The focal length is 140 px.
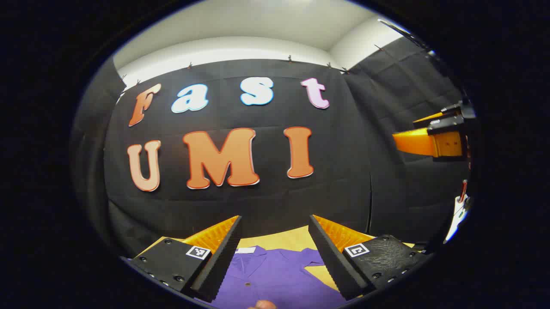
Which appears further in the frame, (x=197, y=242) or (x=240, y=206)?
(x=240, y=206)

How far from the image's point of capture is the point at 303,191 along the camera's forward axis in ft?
2.298

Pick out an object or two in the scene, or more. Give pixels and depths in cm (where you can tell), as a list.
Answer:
- purple shirt [279,274]
- white label [245,249]: 52.2 cm
- small square black-and-white marker [198,252]

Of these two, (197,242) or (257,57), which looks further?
(257,57)

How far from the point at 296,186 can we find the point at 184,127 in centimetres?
70.9

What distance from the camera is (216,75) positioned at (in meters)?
0.671

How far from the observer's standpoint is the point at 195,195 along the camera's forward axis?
0.621m

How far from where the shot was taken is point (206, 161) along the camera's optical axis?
0.635 metres

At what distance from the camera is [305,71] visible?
723 millimetres

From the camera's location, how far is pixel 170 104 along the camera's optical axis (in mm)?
619

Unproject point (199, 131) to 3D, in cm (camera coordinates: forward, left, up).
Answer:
(63.5, 39.9, 15.6)

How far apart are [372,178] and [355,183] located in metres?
0.103

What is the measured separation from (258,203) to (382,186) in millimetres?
707

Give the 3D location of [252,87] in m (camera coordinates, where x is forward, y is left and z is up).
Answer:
(0.693, 0.133, 0.466)

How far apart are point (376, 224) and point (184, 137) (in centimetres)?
132.4

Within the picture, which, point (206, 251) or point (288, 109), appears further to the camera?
point (288, 109)

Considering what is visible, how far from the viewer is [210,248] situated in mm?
73

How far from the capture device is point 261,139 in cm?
68.7
